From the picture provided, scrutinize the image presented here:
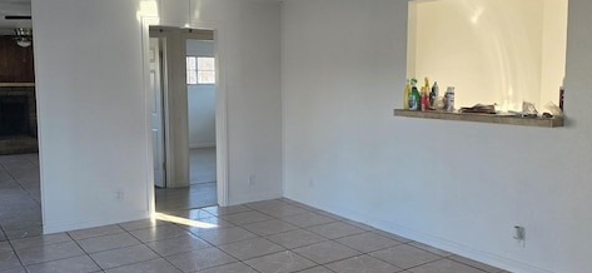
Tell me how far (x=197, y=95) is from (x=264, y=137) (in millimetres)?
5160

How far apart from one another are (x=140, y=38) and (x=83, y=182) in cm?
139

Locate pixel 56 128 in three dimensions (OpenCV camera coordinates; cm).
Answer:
(-203, -7, 458)

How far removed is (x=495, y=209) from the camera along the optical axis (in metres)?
3.63

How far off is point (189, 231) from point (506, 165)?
2.73 m

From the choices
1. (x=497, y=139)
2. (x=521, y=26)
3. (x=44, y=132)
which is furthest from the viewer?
(x=521, y=26)

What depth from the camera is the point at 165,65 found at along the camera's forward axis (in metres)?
6.35

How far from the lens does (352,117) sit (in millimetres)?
4874

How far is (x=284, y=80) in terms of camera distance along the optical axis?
5.75m

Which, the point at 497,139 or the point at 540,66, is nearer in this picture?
the point at 497,139

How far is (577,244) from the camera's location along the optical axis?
314cm

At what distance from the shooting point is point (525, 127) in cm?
337

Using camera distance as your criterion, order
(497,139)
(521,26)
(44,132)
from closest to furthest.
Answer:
1. (497,139)
2. (44,132)
3. (521,26)

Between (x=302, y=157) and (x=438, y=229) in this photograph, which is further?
(x=302, y=157)

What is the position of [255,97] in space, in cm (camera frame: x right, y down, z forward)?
(-43, -42, 562)

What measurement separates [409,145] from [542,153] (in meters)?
1.19

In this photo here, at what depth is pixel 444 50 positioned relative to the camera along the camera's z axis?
4768 mm

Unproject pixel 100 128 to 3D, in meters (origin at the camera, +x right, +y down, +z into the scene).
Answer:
(-1.74, -0.07, 4.78)

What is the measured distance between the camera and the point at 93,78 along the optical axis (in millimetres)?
4675

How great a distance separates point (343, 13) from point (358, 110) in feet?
3.08

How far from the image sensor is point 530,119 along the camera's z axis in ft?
10.9

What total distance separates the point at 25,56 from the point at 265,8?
287 cm

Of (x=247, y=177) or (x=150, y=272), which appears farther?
(x=247, y=177)
